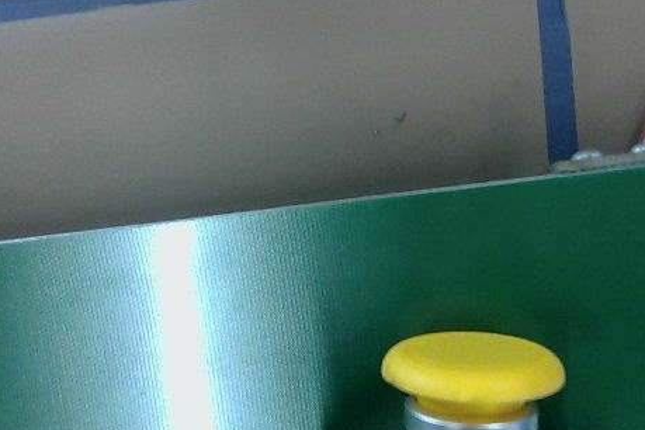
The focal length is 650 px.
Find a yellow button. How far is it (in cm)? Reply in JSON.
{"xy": [465, 377], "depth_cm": 14.3}
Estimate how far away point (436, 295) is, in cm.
16.4
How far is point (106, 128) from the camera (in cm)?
24.2
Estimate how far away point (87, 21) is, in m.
0.241
